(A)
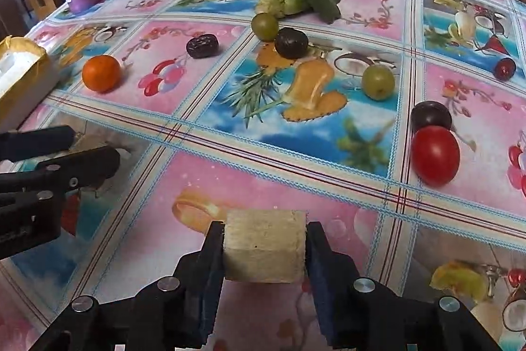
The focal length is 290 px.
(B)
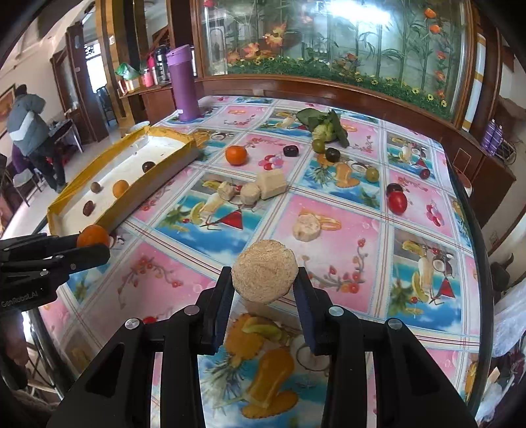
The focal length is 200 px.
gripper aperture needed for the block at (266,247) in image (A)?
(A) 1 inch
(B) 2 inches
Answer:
A
